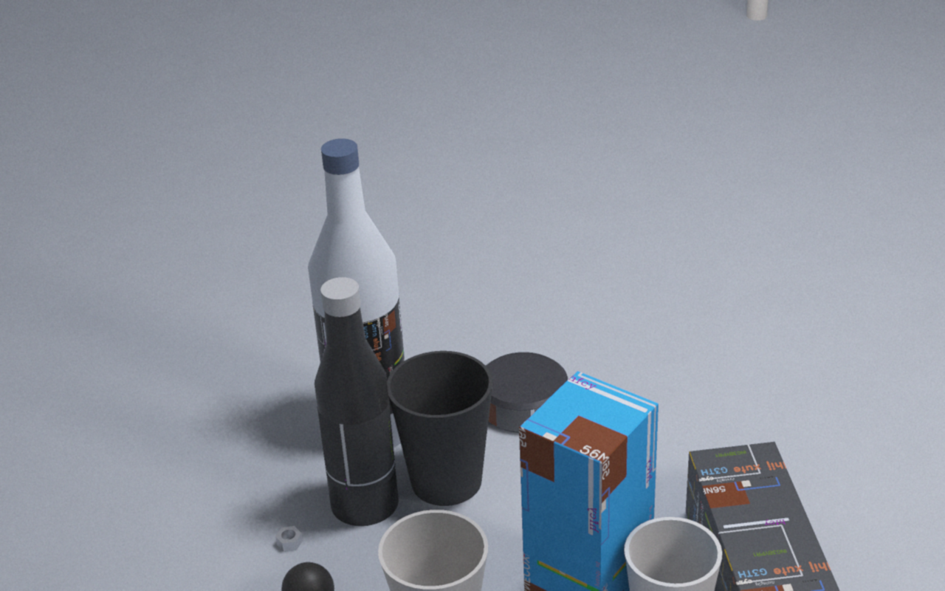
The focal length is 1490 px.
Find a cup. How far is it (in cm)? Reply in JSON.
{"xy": [445, 439], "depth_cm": 124.4}
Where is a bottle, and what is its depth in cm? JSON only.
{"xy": [354, 414], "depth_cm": 121.3}
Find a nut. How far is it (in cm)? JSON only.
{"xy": [289, 534], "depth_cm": 127.6}
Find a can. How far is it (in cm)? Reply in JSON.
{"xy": [521, 387], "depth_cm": 137.5}
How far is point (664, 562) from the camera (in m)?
1.158
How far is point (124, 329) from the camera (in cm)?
153.6
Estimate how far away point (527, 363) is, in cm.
140.4
